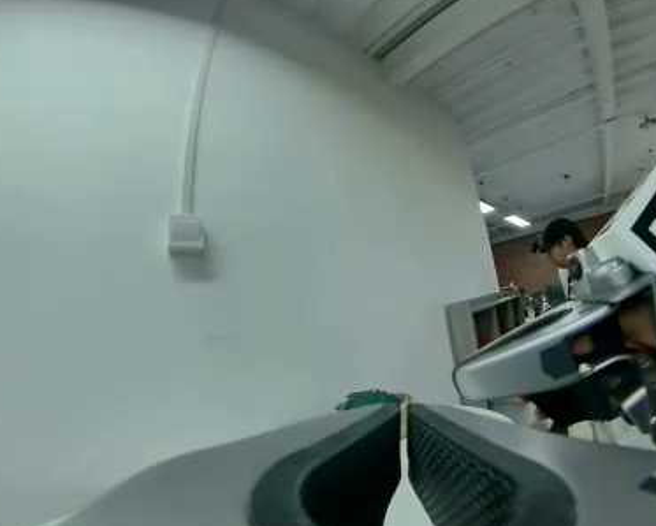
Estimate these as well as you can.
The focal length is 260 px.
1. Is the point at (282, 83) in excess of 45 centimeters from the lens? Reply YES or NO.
YES
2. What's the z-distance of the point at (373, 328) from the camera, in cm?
97.8
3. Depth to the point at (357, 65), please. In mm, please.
1332
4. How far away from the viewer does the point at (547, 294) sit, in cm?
257.7
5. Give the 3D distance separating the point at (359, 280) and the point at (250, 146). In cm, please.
60.6
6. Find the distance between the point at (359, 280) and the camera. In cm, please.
99.6
